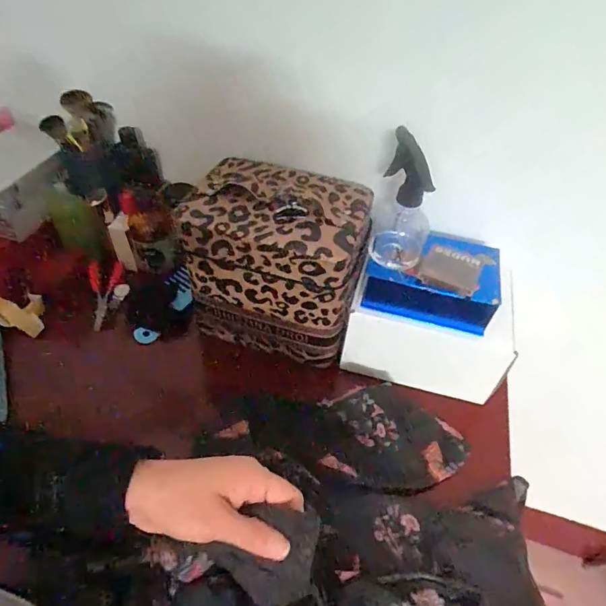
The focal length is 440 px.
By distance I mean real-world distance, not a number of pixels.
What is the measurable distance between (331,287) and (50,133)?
20.91 inches

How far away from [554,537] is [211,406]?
3.374 ft

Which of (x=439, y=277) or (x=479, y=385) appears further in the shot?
(x=479, y=385)

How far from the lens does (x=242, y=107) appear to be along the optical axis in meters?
0.728

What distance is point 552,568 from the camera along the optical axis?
1227mm

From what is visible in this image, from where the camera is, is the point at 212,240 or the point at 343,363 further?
the point at 343,363

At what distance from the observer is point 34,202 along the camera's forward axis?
28.62 inches

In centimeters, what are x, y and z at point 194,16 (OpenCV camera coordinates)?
(-11.6, -30.5, 46.8)

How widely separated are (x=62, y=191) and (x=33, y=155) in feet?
0.222

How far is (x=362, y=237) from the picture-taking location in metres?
0.570

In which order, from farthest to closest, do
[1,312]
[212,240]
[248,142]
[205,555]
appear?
[248,142]
[1,312]
[212,240]
[205,555]

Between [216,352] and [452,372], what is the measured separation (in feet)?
1.239

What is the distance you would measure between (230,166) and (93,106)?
267 millimetres

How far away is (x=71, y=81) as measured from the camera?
682 mm

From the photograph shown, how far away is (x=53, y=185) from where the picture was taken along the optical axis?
737 millimetres

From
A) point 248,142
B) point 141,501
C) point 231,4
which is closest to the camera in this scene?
point 141,501

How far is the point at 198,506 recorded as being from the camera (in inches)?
11.42

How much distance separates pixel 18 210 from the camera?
707 mm

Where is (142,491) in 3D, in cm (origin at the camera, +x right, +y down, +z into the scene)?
(-10.5, 12.4, 28.9)

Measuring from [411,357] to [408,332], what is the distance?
50 mm

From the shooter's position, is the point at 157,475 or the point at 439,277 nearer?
the point at 157,475

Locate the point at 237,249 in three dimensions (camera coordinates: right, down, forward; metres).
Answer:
(-0.083, -0.067, 0.554)

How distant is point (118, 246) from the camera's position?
2.550 ft
